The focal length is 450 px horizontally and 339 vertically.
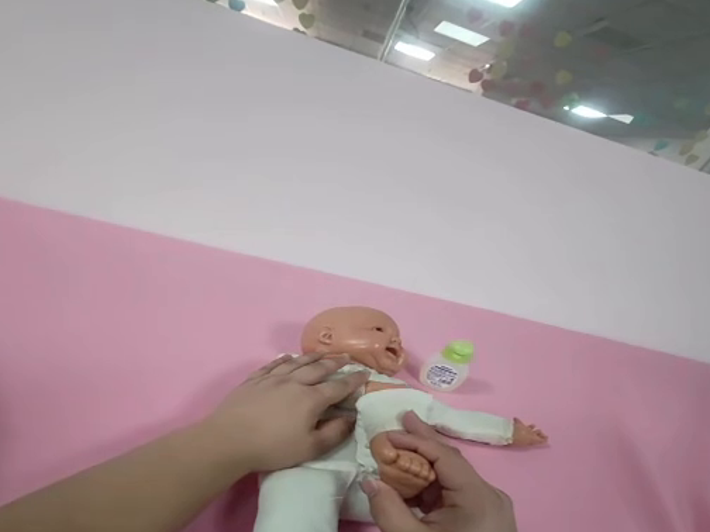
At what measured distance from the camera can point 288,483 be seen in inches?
11.87

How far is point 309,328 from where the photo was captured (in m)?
0.531

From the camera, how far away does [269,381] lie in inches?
14.41

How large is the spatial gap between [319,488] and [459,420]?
8.91 inches

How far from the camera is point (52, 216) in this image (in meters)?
0.818

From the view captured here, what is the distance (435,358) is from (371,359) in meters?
0.141

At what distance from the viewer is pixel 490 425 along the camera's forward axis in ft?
1.588

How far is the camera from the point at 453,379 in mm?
580

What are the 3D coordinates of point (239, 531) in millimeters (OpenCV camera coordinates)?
(-87, 267, 302)

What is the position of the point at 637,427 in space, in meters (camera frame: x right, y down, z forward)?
(0.421, 0.321, 0.630)

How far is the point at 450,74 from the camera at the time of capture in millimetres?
5803

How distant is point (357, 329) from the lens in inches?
19.87

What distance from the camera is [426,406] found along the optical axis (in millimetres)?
353

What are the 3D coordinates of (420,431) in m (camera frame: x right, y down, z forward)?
(0.049, 0.164, 0.314)
